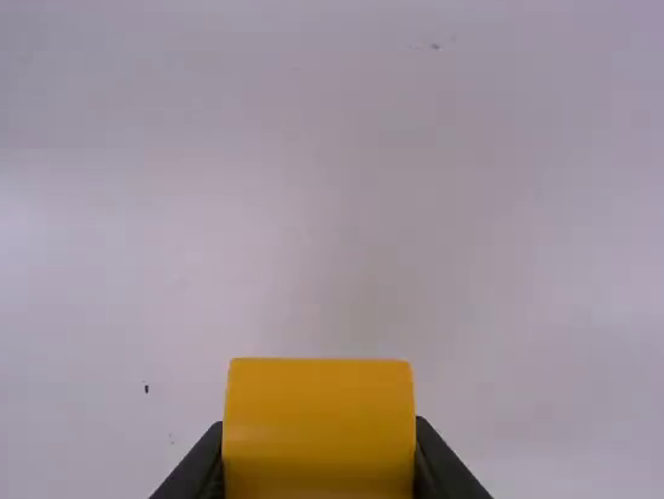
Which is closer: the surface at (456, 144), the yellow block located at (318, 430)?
The yellow block located at (318, 430)
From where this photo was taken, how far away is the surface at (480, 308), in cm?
About 18.8 cm
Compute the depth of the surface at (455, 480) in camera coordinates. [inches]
About 2.6 in
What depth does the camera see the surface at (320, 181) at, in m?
About 0.186 m
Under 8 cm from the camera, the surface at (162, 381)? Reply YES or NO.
NO
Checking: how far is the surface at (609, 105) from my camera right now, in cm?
About 18.5 cm
